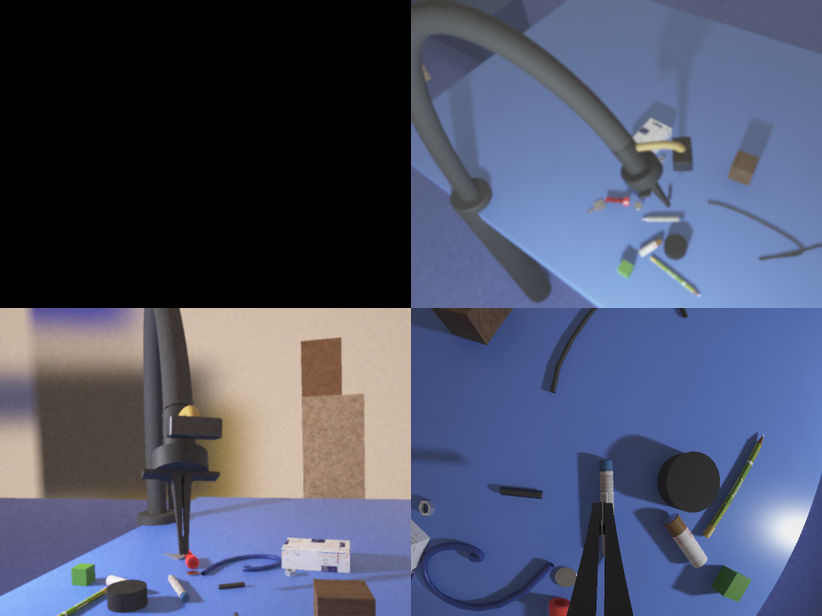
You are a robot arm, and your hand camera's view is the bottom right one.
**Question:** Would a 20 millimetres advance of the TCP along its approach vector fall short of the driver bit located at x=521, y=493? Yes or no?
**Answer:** Yes

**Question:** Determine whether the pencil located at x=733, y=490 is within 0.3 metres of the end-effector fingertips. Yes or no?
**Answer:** Yes

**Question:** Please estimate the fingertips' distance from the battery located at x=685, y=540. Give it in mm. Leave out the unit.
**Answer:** 83

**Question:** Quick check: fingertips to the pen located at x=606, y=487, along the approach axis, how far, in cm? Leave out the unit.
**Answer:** 3.9

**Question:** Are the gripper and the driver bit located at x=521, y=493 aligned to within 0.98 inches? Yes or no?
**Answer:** No

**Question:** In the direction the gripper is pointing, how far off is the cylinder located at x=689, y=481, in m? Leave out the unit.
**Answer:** 0.035

